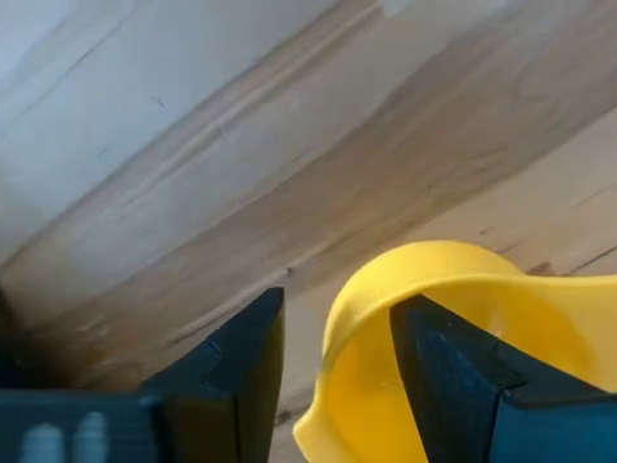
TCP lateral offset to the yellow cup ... right: 6.4 cm
